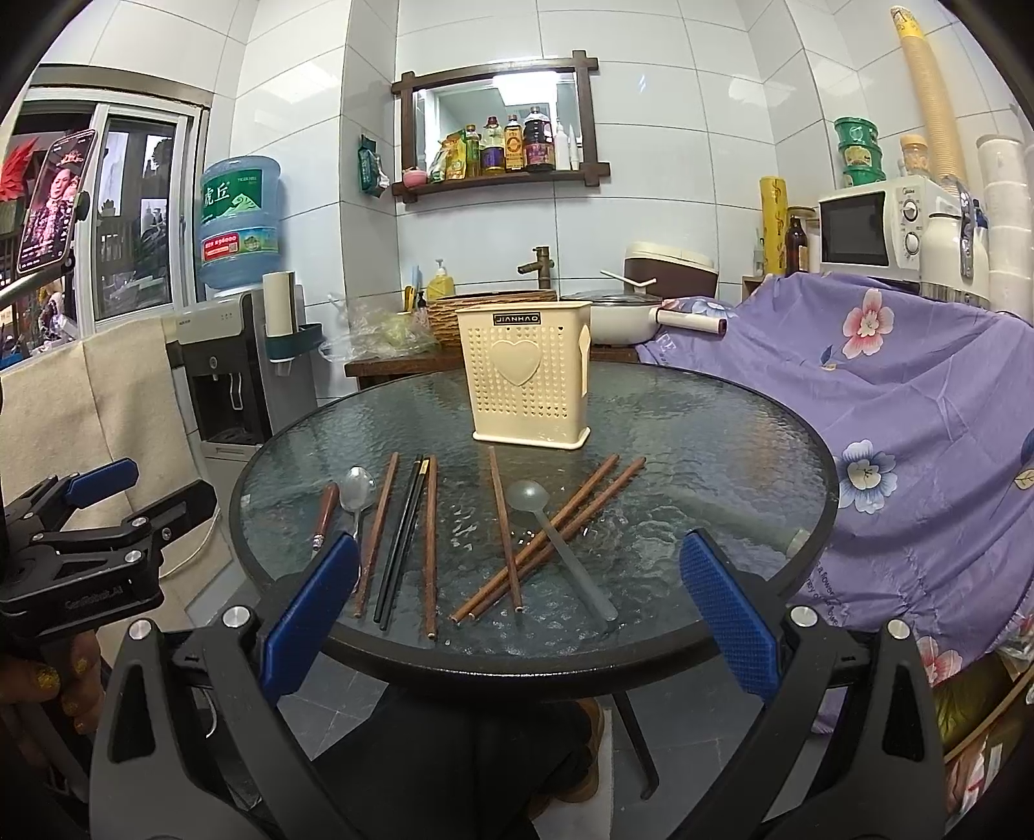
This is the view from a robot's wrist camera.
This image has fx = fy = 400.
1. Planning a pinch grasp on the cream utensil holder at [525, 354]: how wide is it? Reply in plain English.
It measures about 0.137 m.
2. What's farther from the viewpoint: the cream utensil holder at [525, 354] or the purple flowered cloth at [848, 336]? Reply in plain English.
That's the purple flowered cloth.
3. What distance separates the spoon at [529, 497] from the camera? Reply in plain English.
It's roughly 0.330 m from the lens.
